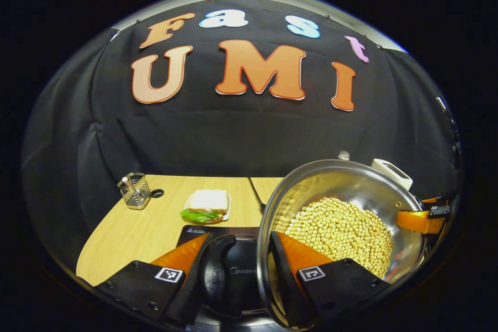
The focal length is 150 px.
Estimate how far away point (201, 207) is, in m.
0.363
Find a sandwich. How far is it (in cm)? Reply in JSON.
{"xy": [206, 210], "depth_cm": 36.1}
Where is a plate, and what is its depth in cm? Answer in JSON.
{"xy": [227, 215], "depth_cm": 38.8}
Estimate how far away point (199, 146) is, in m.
0.582
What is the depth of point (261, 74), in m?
0.425
